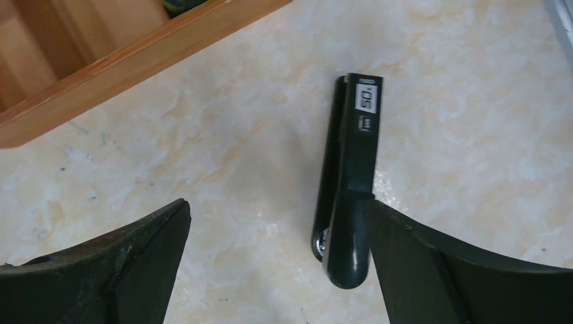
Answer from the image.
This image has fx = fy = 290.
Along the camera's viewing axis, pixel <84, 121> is 239 millimeters out.
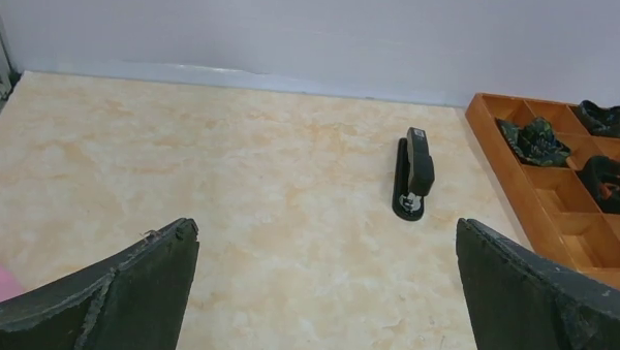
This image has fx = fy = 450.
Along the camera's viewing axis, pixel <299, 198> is 559 millimeters out.
